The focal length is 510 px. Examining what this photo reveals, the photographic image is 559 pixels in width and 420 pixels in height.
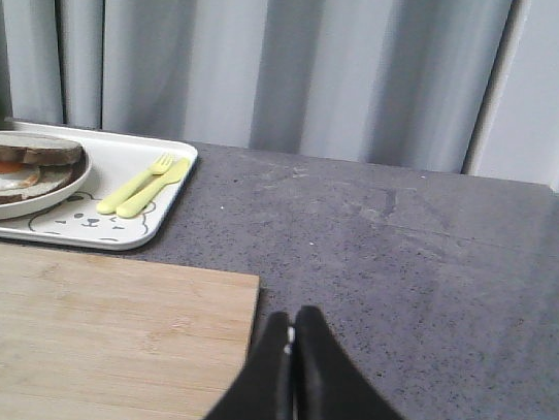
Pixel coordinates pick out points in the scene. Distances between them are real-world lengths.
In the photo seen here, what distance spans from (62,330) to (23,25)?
0.507 metres

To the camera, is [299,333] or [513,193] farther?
[513,193]

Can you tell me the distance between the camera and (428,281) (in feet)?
1.639

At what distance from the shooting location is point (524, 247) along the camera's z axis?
579mm

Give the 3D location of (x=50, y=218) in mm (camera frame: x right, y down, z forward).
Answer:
(-234, 8, 527)

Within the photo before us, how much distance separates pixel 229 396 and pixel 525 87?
28.21 inches

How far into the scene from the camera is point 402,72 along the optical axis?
711 millimetres

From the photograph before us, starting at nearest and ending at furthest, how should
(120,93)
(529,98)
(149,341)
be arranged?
(149,341), (529,98), (120,93)

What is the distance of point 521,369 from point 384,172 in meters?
0.377

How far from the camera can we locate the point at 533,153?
72.5 centimetres

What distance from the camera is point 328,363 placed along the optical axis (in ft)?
0.290

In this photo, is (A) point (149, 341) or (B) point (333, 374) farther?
(A) point (149, 341)

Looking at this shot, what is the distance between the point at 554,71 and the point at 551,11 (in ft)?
0.252

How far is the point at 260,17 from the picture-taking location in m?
0.681

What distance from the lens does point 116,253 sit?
1.598 ft

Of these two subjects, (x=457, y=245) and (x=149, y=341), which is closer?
(x=149, y=341)

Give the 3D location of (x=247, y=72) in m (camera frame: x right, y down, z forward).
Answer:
(-0.046, -0.195, 0.725)

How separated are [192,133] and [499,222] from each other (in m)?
0.465

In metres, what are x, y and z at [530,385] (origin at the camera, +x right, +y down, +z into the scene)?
(0.193, 0.134, 0.389)

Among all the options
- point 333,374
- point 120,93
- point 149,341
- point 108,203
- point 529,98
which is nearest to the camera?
point 333,374

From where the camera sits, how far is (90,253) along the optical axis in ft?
1.584

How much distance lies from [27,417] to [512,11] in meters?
0.693

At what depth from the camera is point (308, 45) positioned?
70.8cm
